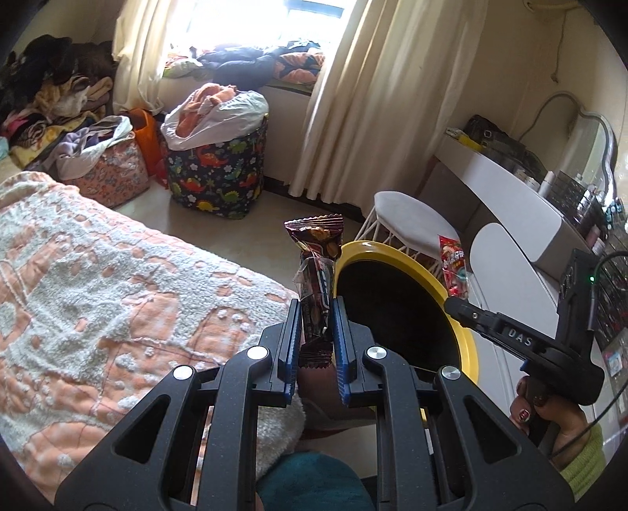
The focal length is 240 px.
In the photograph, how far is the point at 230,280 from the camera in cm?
29.3

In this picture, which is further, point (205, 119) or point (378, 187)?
point (378, 187)

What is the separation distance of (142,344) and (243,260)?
0.858 meters

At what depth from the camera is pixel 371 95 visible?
963mm

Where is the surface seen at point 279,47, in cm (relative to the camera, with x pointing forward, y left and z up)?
(105.9, 20.4, 121.5)

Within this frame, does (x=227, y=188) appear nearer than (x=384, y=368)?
No

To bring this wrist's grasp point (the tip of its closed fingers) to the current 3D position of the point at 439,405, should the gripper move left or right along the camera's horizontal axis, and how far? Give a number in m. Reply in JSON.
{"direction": "right", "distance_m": 0.041}

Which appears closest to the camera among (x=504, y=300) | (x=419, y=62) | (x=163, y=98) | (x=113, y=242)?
(x=113, y=242)

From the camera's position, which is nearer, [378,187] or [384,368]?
[384,368]

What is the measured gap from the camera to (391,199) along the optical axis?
0.812m

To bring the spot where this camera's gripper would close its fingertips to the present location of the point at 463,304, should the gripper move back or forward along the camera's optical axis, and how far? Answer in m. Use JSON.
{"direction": "forward", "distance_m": 0.063}

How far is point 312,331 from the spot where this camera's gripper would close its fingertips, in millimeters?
22

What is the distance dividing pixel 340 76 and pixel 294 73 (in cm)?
30.1

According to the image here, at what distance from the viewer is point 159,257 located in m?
0.271

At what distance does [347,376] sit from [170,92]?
5.872 ft

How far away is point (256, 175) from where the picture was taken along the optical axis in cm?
116.1

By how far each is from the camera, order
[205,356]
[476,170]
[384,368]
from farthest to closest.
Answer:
[476,170]
[205,356]
[384,368]

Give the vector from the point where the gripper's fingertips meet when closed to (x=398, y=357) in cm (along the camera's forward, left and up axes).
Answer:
(-5.8, -2.9, -0.1)

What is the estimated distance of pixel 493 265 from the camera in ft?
1.798

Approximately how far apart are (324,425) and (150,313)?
0.290 metres

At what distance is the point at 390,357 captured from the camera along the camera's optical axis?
0.073m

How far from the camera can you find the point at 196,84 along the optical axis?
3.656 feet

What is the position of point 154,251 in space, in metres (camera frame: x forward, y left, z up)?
(0.273, 0.213, -0.002)

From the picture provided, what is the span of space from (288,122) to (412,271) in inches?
44.37

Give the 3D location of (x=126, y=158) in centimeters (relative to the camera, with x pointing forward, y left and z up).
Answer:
(93.4, 99.9, 48.7)

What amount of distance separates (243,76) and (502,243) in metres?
1.370

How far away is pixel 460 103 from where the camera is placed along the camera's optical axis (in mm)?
931
